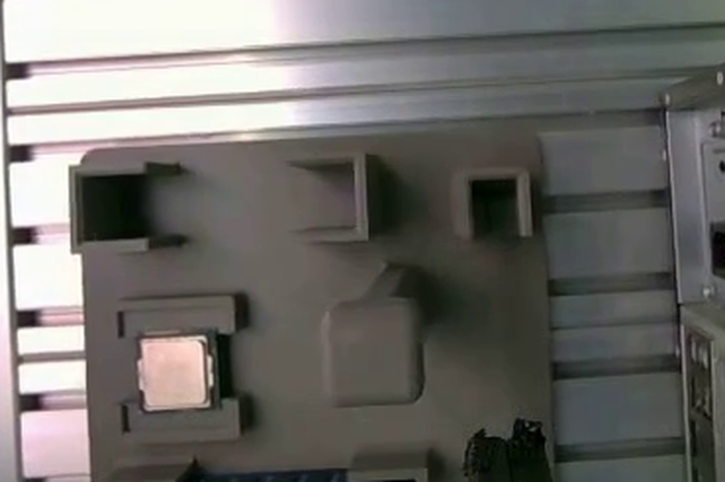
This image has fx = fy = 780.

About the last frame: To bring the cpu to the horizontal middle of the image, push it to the right.
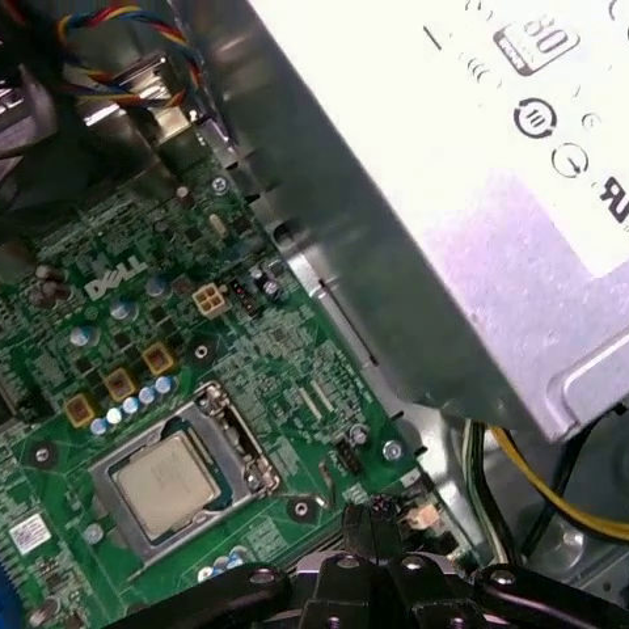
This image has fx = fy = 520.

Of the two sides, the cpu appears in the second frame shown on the left.
